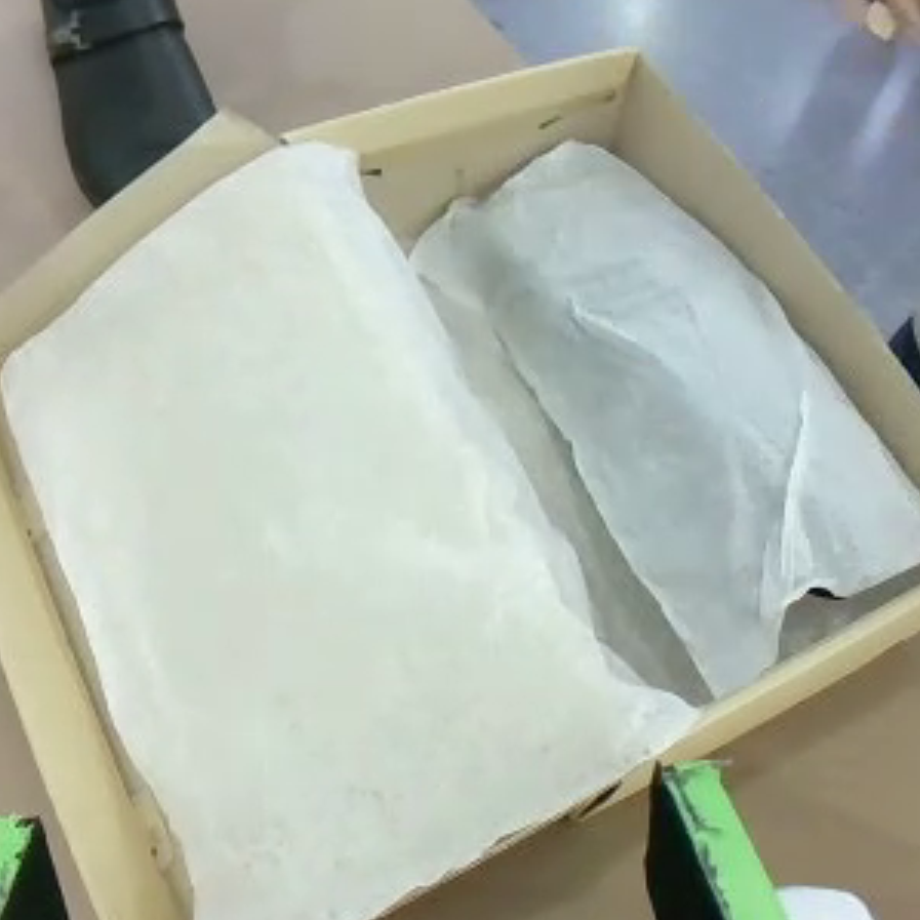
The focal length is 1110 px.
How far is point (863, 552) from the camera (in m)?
0.454
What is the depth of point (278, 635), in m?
0.448
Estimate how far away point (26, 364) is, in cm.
53.5
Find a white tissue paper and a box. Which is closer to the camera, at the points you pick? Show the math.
White tissue paper: at (730, 466), depth ≈ 47.0 cm
Box: at (438, 149), depth ≈ 55.4 cm
Comparison: 47.0 < 55.4
Closer to the camera: white tissue paper
